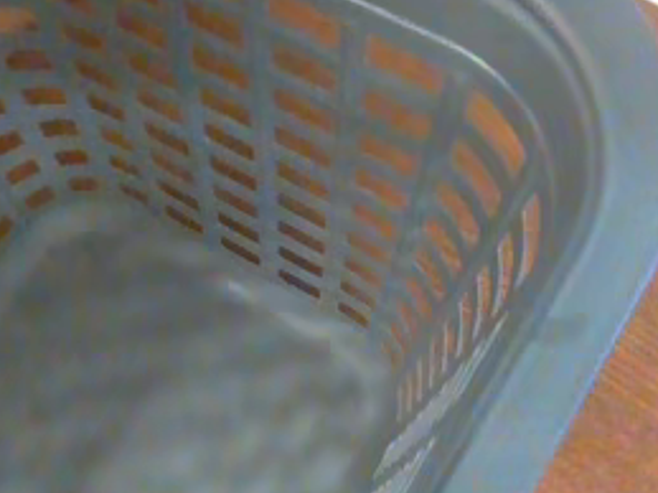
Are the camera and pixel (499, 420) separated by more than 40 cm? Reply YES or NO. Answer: NO
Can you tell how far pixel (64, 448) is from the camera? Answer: About 41.3 cm from the camera.
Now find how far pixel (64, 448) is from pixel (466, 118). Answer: 27.8 cm
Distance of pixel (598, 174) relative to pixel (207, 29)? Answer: 18.6 cm
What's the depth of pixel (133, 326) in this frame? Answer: It's 44.2 cm away.
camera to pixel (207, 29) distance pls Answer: Around 32.4 cm.
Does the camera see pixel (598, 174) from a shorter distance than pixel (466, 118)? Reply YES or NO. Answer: YES
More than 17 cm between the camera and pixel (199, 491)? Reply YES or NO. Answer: YES
